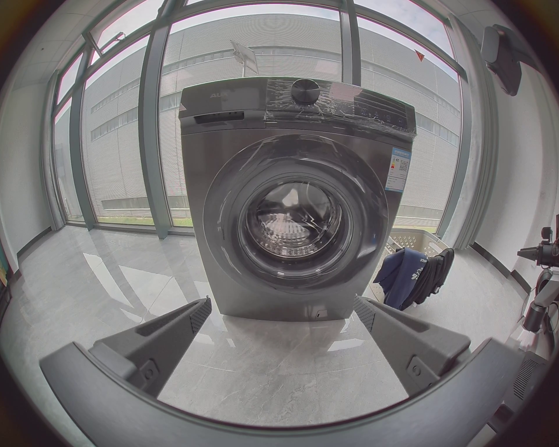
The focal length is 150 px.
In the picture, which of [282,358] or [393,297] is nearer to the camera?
[282,358]

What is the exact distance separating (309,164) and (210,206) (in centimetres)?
25.7

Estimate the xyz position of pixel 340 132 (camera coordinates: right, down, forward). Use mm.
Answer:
(132, -199, 286)

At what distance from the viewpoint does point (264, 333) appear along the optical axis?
0.557 metres

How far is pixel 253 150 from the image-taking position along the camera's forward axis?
313 millimetres

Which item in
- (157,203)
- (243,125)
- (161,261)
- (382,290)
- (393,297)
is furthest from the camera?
(157,203)

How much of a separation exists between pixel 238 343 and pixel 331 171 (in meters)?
0.696

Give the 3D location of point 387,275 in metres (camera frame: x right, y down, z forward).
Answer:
(0.476, 0.228, 0.563)

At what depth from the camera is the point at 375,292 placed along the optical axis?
2.387ft

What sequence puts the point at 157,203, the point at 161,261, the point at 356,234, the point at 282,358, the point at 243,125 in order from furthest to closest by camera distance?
the point at 157,203, the point at 161,261, the point at 282,358, the point at 356,234, the point at 243,125

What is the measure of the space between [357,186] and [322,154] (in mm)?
119

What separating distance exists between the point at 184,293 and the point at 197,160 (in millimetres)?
725

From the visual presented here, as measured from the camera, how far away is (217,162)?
32.9cm

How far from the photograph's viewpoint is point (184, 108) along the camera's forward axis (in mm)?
263

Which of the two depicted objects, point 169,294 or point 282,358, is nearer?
point 282,358

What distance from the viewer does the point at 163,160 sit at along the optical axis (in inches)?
40.40

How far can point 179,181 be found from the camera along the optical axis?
3.644 feet

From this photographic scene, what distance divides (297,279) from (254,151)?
39.6 cm

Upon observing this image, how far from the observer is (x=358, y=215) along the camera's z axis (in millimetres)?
380

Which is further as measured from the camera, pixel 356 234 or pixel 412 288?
pixel 412 288

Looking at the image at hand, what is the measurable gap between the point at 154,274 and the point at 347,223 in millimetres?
1120

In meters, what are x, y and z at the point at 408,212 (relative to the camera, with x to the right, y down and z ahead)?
(1.298, -0.108, 1.237)

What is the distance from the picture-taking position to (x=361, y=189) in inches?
13.65
